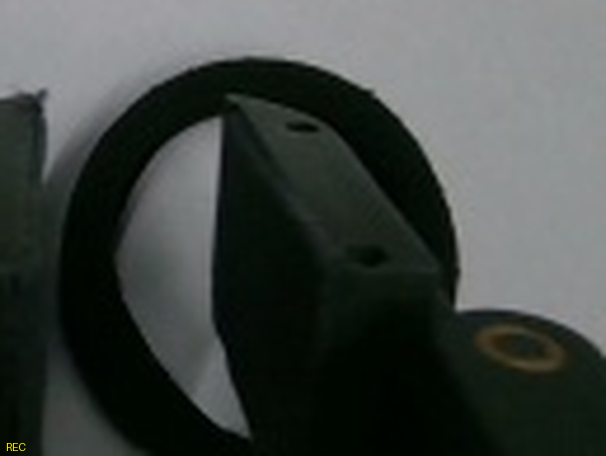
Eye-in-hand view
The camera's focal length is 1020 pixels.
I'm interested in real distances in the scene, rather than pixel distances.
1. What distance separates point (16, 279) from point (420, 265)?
2.9 centimeters
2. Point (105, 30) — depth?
12.3 centimeters
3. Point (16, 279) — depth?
7.1 centimeters
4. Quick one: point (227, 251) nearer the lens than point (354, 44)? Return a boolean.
true
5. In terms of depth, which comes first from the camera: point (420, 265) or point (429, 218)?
point (420, 265)
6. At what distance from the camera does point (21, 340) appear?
7.3 centimeters
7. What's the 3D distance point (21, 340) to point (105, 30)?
6.0 centimeters
